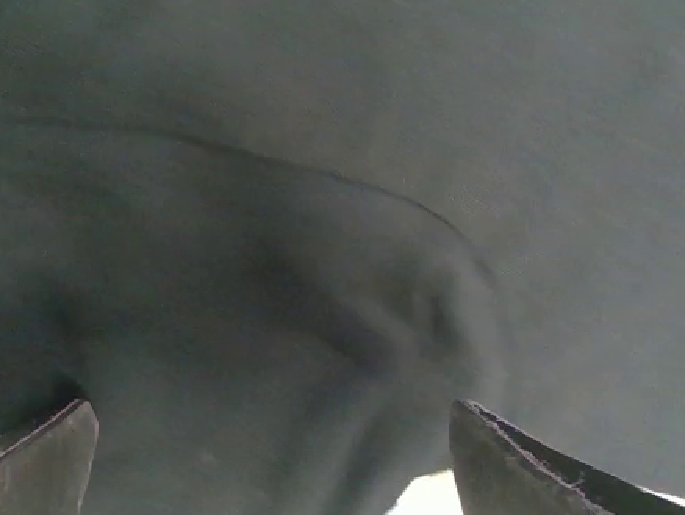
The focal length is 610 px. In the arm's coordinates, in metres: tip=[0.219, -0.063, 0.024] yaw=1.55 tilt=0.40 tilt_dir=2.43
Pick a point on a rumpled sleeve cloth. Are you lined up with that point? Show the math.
Rumpled sleeve cloth: at (261, 448)
Spot straight below the gripper: (256, 378)
Error right in the picture ~ 0.001 m
Error up in the picture ~ -0.025 m
Picture right, in the arm's axes = (cos(yaw), sin(yaw)) = (cos(1.55), sin(1.55)) = (0.021, 1.000)
Picture up, in the arm's axes = (-sin(yaw), cos(yaw)) = (-1.000, 0.021)
Move = error right * picture right + error up * picture up = 0.001 * (0.021, 1.000) + (-0.025) * (-1.000, 0.021) = (0.025, 0.000) m
Goal = tip + move = (0.219, -0.063) + (0.025, 0.000) = (0.244, -0.063) m
Length of the move = sqrt(0.025**2 + 0.000**2) = 0.025 m
Lined up (within 0.02 m)? 0.025 >= 0.02, so no
